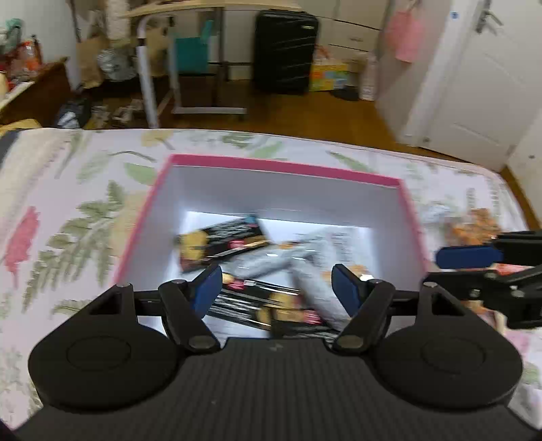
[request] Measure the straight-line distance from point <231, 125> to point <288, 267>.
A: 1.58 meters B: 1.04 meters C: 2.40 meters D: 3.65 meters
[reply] B
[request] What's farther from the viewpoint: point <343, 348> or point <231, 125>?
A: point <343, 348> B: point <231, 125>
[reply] B
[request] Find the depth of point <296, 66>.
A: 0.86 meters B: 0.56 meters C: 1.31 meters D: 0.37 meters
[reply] C
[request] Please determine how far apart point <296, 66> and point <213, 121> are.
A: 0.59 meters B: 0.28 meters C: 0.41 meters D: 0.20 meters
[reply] A
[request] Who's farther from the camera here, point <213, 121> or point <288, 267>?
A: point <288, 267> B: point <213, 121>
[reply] B
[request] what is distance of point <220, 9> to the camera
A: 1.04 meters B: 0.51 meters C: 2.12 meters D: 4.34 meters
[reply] A
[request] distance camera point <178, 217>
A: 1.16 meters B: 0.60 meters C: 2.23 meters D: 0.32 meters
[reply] D
